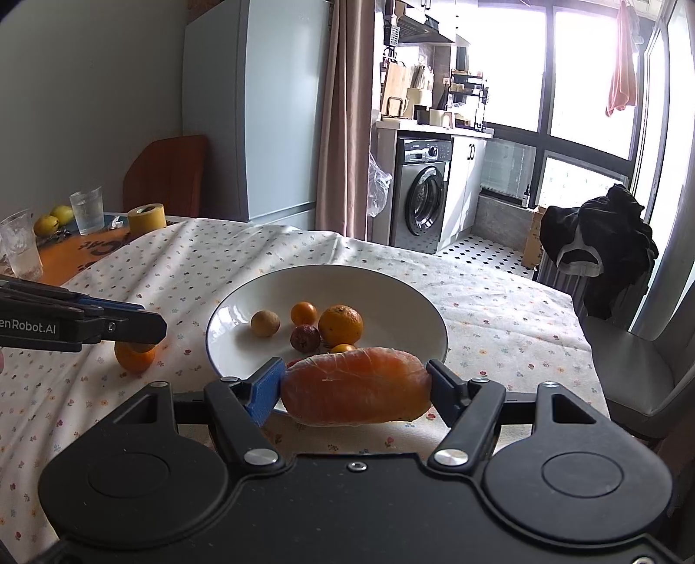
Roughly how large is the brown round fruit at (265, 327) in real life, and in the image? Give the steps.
True span ≈ 2.5 cm
Edge pixels: (265, 310), (265, 337)
Span in pixels = 337 - 310 = 27 px
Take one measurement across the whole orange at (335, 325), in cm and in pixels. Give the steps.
True span ≈ 4.1 cm
Edge pixels: (318, 328), (363, 322)
Span in pixels = √((363 - 318)² + (328 - 322)²) = 45 px
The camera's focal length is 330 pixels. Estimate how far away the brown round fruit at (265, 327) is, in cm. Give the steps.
Depth = focal length × true span / span in pixels = 330 × 2.5 / 27 = 30.6 cm
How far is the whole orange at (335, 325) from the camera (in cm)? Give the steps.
Depth = focal length × true span / span in pixels = 330 × 4.1 / 45 = 30.1 cm
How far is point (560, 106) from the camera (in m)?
1.886
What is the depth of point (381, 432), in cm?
22.1
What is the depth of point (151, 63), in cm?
91.2
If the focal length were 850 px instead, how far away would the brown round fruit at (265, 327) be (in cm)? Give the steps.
Depth = focal length × true span / span in pixels = 850 × 2.5 / 27 = 78.7 cm
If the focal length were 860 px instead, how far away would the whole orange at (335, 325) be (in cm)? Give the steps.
Depth = focal length × true span / span in pixels = 860 × 4.1 / 45 = 78.4 cm
